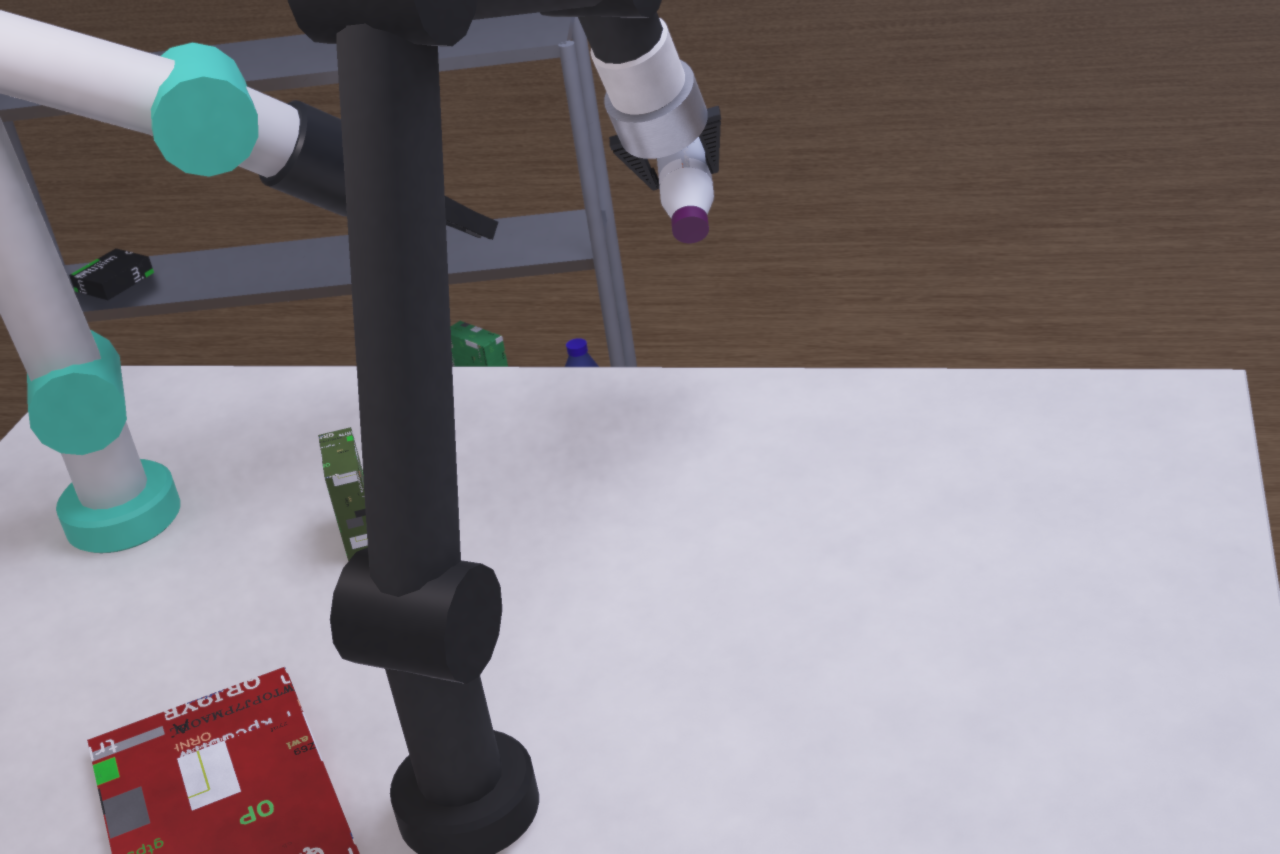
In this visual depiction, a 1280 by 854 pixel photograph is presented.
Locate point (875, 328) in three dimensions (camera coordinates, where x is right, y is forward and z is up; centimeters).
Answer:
(46.3, 323.0, 19.4)

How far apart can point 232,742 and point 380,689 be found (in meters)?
0.116

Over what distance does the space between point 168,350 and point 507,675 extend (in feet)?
8.198

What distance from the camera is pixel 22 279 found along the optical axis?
1.315m

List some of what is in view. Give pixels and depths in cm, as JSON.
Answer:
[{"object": "box", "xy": [345, 487], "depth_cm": 134.5}]

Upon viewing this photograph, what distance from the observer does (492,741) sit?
1.084 meters

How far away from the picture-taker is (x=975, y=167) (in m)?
3.772

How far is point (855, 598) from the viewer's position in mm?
1261

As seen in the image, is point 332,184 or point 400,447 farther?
point 332,184

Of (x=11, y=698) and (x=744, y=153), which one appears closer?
(x=11, y=698)

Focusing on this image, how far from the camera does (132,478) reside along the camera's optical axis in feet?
4.731

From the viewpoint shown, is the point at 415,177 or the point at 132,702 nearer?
the point at 415,177

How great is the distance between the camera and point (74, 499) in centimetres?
145.9

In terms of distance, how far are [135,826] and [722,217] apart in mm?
2749

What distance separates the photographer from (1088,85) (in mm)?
4074

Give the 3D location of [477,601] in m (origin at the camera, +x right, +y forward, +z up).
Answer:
(-0.101, 1.016, -0.108)

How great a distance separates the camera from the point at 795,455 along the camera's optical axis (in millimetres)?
1432

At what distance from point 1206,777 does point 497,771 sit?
464mm
